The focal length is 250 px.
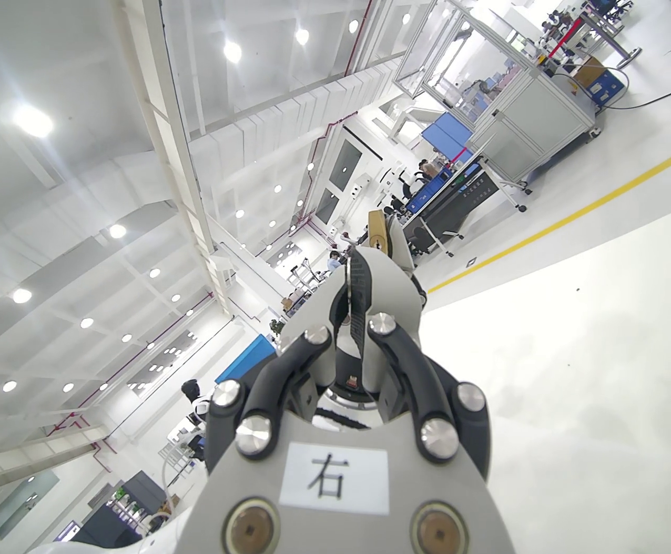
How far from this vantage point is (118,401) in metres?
5.272

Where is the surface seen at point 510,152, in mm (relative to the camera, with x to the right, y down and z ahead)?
(1622, -1156, 2214)

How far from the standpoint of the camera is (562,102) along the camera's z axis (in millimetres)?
1756

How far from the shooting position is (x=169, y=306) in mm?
5223

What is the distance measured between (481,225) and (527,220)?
79.1 centimetres

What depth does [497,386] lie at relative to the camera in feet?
1.110

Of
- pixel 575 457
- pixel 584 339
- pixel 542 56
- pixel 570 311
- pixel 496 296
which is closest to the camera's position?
pixel 575 457

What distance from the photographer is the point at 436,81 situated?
2.331 m

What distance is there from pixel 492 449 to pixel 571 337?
0.159 meters

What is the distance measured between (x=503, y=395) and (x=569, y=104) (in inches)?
102.53

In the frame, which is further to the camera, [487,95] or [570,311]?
[487,95]

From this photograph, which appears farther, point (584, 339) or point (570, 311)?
point (570, 311)

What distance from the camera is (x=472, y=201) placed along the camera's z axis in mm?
2444

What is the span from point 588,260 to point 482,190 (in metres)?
2.370

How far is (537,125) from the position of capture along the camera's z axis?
1.957 meters

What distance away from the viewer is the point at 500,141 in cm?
219.8

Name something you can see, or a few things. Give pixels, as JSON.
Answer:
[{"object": "key", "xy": [348, 282]}]

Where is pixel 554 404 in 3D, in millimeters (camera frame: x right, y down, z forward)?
(229, 134, 258)
